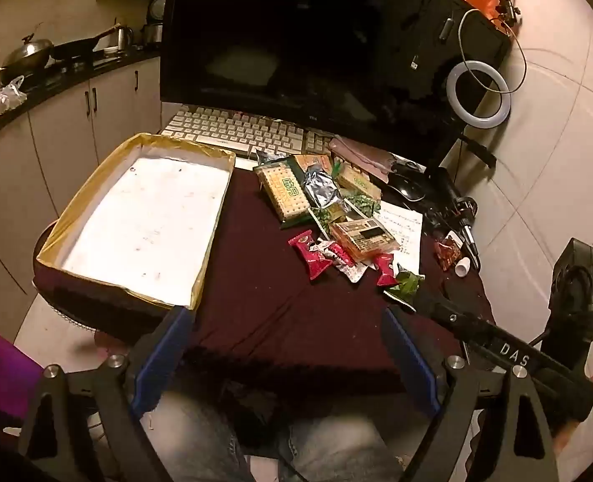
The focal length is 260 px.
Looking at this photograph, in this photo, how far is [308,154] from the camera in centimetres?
47.4

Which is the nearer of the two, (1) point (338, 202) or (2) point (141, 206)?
(2) point (141, 206)

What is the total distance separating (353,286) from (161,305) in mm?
211

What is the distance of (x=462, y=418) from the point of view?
4.5cm

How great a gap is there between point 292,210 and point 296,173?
0.081 m

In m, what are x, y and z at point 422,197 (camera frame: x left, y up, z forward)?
(-0.251, 0.086, 0.461)

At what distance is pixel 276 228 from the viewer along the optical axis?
13.35 inches

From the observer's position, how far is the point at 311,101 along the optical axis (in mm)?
477

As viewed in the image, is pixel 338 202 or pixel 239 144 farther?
pixel 239 144

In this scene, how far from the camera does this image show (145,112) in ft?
4.057

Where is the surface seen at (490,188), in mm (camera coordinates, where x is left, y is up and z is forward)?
(-383, 102, 391)

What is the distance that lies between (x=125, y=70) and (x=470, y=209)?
1.539 m

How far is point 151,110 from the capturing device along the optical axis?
4.222 feet

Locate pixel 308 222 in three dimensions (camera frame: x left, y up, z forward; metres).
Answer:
(-0.016, 0.025, 0.358)

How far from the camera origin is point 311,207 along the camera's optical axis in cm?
35.6

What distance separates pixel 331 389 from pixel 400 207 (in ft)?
1.135

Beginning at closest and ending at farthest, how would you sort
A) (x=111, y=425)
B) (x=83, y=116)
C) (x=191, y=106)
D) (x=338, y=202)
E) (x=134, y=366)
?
(x=111, y=425) < (x=134, y=366) < (x=338, y=202) < (x=191, y=106) < (x=83, y=116)

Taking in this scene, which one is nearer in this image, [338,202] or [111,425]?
[111,425]

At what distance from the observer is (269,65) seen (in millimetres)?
416

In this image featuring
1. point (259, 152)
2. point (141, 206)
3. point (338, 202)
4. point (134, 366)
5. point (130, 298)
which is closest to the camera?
point (134, 366)

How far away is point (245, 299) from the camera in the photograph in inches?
10.01

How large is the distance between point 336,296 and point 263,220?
0.142 meters

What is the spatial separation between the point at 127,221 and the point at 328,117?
1.439ft
